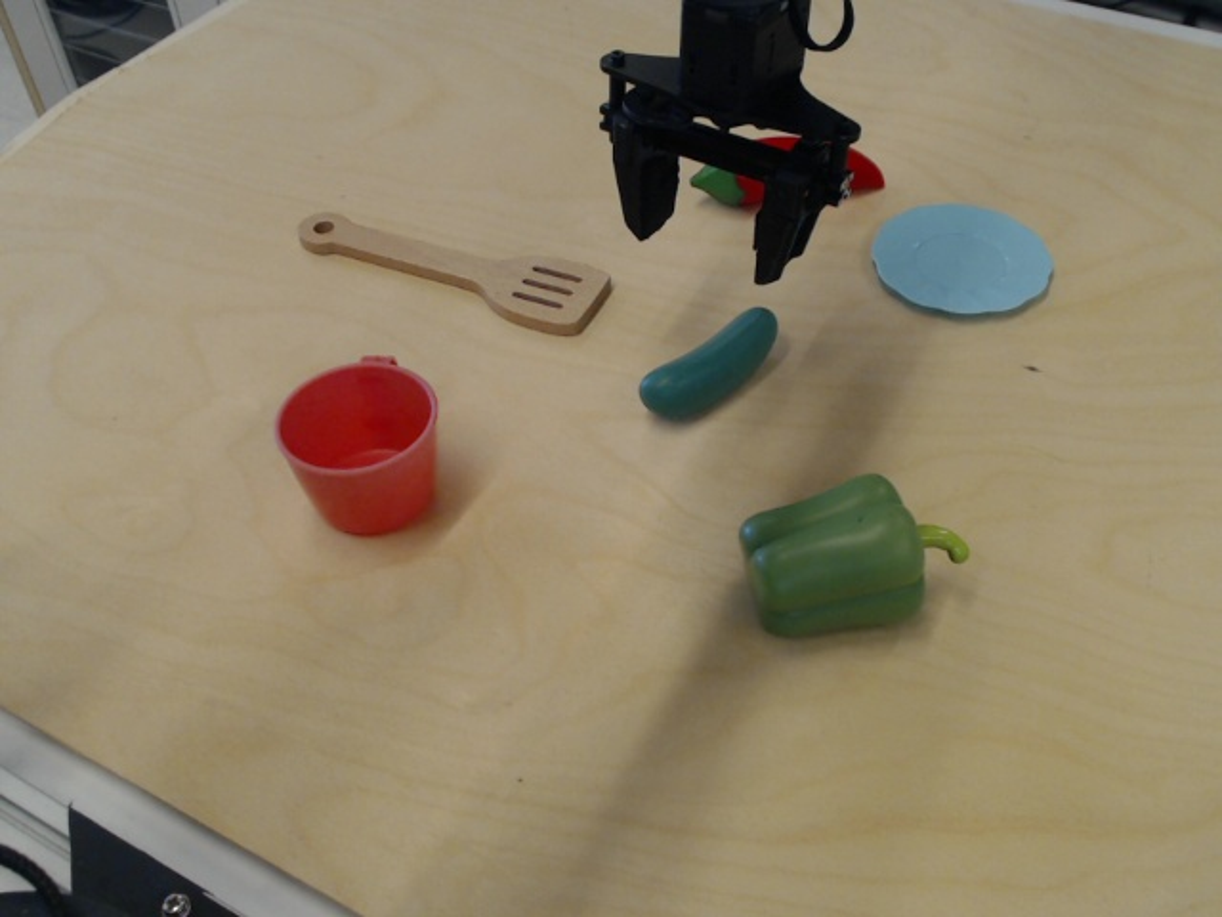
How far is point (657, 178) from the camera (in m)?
0.46
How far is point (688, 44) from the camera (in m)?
0.40
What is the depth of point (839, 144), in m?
0.40
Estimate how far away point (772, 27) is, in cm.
39.3
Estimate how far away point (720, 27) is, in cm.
38.6
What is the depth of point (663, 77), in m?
0.42
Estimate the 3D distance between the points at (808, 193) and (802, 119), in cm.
2.6
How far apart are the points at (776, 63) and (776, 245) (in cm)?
6.3
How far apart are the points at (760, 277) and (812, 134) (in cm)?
6.2
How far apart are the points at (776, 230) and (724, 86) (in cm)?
5.4
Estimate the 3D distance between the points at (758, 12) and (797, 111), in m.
0.04
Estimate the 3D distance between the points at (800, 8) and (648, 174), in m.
0.08
